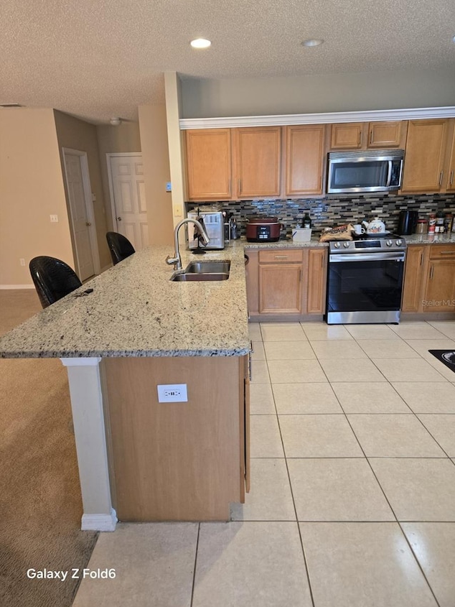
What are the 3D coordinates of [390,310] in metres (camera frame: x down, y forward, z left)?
(0.07, 4.01, -1.70)

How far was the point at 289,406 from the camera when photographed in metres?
2.56

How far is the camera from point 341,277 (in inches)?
155

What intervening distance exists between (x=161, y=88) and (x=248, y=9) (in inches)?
80.2

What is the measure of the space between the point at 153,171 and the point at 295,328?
2.98 m

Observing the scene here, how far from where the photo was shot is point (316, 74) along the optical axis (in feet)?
13.0

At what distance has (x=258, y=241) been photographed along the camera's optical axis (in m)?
4.06

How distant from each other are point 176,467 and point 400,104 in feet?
13.8

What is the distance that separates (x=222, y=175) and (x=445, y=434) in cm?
311

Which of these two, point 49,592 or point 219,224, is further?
point 219,224

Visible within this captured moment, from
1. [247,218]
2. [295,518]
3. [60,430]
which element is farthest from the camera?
[247,218]

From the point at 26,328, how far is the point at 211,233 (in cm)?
220

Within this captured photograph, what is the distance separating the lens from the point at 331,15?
2.57 metres

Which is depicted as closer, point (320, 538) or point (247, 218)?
point (320, 538)

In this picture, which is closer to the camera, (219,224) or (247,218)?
(219,224)

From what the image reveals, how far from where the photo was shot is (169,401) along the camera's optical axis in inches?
60.6

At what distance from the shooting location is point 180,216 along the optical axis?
13.2 ft

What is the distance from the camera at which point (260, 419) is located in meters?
2.42

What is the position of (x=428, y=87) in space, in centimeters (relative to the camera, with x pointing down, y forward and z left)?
(-224, 397, -209)

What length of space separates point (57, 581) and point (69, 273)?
1614mm

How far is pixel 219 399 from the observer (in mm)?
1537

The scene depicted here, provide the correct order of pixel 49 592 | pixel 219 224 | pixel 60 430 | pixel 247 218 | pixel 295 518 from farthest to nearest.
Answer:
pixel 247 218 > pixel 219 224 > pixel 60 430 > pixel 295 518 > pixel 49 592

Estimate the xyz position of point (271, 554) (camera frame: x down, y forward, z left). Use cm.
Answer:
(99, 152, -17)
